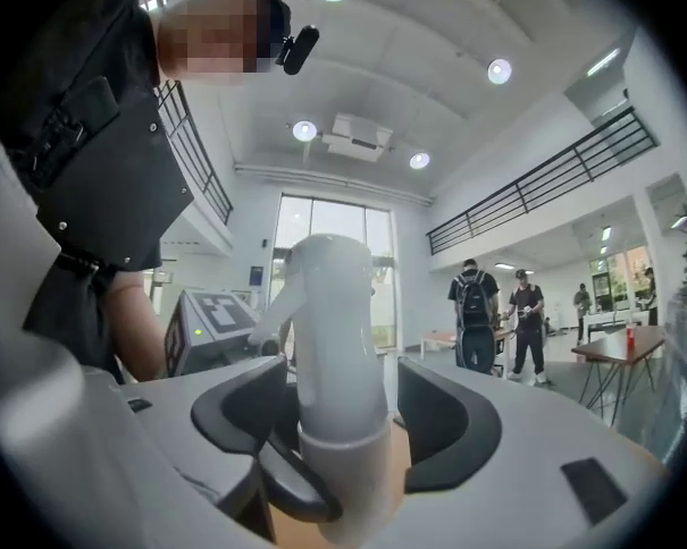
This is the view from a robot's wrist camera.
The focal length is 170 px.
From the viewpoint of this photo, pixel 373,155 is 15.8 ft away.
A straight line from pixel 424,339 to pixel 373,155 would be 17.7 ft long.
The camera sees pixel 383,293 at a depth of 19.6 ft.
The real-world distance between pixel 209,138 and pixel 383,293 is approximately 22.1 ft.
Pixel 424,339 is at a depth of 9.6 ft.
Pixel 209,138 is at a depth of 8.9 ft.
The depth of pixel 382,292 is 19.6 ft.
